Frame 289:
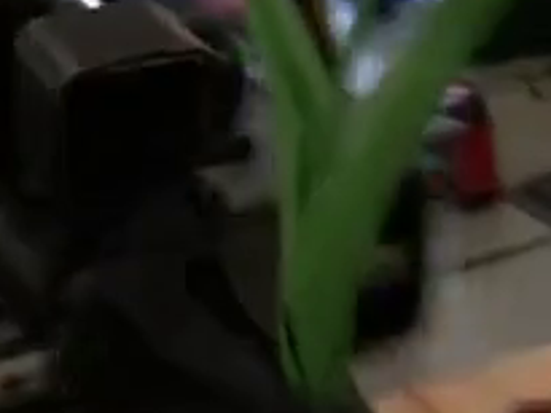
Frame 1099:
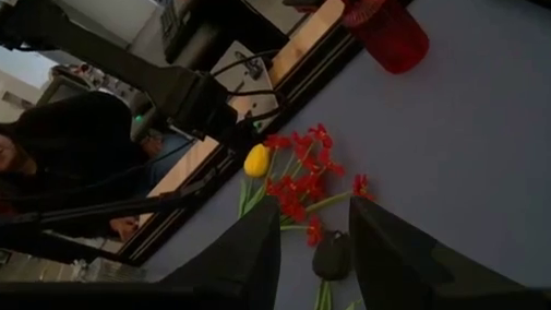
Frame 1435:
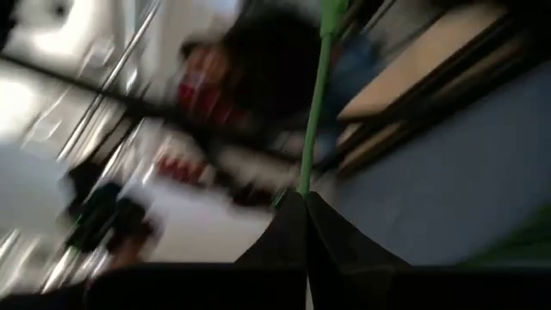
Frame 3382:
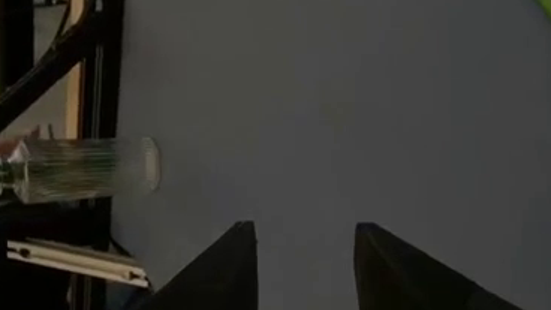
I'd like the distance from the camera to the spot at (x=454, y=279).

7.8 cm

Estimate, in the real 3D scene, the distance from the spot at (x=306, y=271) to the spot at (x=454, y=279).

21.8 cm

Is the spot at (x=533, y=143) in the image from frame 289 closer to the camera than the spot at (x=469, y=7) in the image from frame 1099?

no

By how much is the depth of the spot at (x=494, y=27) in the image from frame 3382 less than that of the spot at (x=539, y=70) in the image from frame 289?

453.7 cm

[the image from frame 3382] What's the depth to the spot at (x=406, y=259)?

8.5 cm

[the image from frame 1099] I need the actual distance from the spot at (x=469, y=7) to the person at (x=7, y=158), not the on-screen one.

140.6 cm

